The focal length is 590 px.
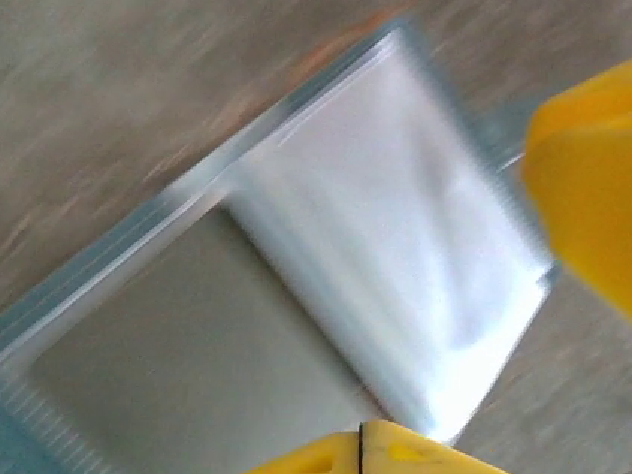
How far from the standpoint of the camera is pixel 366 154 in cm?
16.4

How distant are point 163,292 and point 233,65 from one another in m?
0.061

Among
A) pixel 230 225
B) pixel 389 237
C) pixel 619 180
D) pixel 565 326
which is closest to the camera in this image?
pixel 619 180

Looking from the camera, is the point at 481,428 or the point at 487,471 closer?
the point at 487,471

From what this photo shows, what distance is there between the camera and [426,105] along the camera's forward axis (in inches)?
7.29

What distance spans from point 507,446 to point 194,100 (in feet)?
0.454

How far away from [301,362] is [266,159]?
2.00 inches

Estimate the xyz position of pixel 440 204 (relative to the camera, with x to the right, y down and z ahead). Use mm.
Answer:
(37, -10, 175)

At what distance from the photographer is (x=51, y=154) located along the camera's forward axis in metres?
0.123

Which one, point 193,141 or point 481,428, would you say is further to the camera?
point 481,428

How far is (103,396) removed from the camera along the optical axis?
4.70 inches

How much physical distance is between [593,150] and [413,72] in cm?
12.0

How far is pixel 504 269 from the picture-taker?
188 millimetres

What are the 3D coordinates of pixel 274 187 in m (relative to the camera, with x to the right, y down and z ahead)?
(-0.010, -0.012, 0.147)

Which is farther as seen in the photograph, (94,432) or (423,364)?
(423,364)

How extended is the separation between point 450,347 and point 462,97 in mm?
87

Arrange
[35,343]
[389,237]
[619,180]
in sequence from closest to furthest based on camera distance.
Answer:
[619,180] → [35,343] → [389,237]

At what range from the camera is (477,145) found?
0.650ft

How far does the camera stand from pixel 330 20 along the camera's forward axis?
173 millimetres

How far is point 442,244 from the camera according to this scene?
0.173m

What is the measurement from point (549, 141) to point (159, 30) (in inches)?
3.91

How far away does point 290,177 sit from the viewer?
15.0 centimetres

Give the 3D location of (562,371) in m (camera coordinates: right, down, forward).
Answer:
(0.088, 0.048, 0.204)
